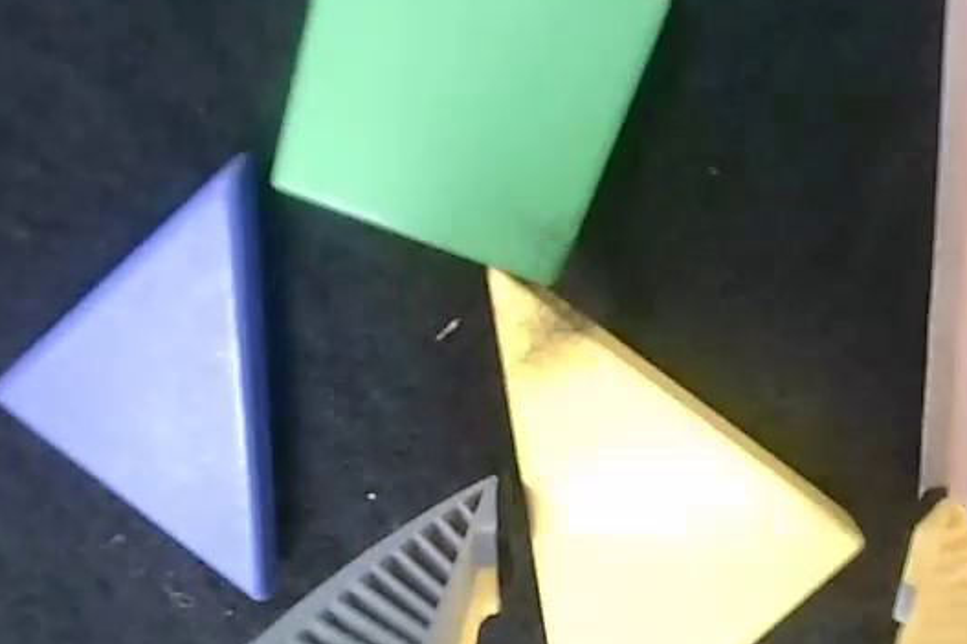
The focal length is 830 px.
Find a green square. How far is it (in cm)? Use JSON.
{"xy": [466, 109], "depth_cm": 9.1}
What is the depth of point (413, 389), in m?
0.116
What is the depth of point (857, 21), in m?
0.095
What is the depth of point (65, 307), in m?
0.110
